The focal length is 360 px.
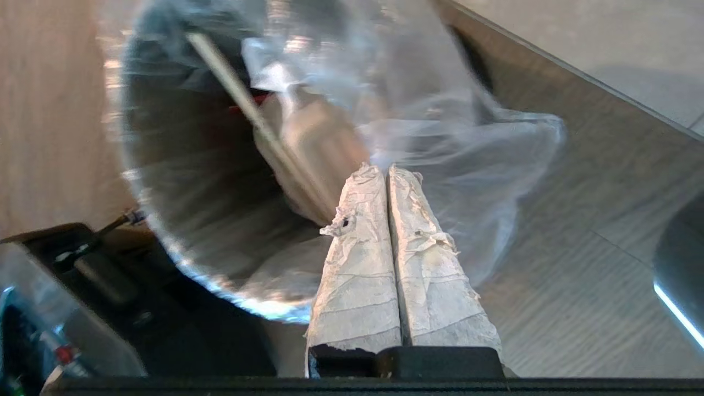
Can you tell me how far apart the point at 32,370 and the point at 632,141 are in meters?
0.994

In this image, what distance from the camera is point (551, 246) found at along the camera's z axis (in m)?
0.432

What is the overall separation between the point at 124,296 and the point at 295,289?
1.227 feet

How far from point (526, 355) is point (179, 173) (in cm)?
48.4

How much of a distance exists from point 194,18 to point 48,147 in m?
0.883

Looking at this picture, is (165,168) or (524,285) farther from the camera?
(524,285)

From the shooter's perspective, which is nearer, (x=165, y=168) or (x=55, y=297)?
(x=165, y=168)

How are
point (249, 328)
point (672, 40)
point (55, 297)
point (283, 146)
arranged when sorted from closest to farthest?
point (283, 146) → point (672, 40) → point (55, 297) → point (249, 328)

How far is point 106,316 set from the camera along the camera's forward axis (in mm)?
432

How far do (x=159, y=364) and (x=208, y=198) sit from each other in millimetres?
290

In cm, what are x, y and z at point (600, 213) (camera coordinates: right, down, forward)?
(28.3, 1.8, 40.2)

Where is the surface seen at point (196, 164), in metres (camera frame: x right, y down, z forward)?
(-0.119, -0.026, 0.268)

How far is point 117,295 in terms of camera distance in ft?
1.494

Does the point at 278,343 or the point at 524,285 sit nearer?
the point at 524,285

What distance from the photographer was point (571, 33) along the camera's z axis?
371mm

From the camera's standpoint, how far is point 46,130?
80.9cm

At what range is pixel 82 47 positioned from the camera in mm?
675

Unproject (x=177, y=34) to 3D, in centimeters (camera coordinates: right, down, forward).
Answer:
(-10.8, -10.0, 21.7)

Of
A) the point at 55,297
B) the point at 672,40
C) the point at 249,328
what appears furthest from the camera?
the point at 249,328

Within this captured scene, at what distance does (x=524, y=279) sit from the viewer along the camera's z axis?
455mm

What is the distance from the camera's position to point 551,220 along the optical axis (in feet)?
1.393

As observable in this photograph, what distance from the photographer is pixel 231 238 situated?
0.252 meters

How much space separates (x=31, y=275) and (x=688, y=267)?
799 mm
